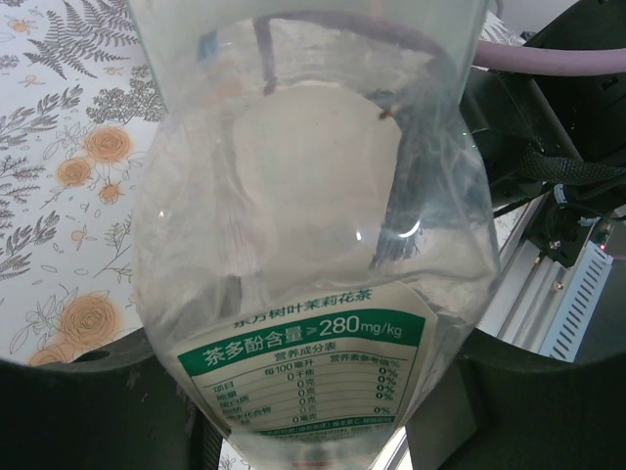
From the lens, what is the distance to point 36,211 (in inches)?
13.16

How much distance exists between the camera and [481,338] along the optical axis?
87 mm

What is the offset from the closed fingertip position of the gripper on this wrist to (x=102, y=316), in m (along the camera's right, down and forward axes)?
(-0.174, 0.049, 0.168)

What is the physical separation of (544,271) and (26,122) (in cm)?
58.1

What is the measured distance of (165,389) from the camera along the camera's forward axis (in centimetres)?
7.6

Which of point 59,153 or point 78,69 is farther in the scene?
point 78,69

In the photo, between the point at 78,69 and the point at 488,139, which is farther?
the point at 78,69

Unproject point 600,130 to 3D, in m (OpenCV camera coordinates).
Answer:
(0.132, -0.048, 0.172)

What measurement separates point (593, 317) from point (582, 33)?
1.307ft

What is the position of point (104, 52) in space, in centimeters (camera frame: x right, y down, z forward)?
(-22.3, -19.9, 41.2)

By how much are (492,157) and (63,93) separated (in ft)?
1.332

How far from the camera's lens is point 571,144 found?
183mm

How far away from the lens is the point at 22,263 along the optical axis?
0.316 m

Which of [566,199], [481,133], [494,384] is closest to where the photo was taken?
[494,384]

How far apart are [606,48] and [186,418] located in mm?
217

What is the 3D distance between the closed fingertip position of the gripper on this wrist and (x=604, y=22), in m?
0.173

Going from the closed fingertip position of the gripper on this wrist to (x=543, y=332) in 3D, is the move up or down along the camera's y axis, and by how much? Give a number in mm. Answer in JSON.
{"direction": "down", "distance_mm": 89}

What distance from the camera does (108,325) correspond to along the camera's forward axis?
12.42 inches

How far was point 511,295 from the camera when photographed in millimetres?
433

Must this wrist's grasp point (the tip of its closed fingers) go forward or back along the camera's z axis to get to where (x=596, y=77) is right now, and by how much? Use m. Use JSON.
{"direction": "forward", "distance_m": 0.020}

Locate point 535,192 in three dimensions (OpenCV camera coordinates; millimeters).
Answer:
(127, -24, 213)

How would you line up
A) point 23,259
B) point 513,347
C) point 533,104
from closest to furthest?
point 513,347 < point 533,104 < point 23,259

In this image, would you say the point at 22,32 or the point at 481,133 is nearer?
the point at 481,133

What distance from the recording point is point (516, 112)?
17.4 centimetres

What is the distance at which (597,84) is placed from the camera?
169 mm

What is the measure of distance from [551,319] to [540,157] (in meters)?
0.338

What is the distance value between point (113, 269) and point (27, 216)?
8.8 centimetres
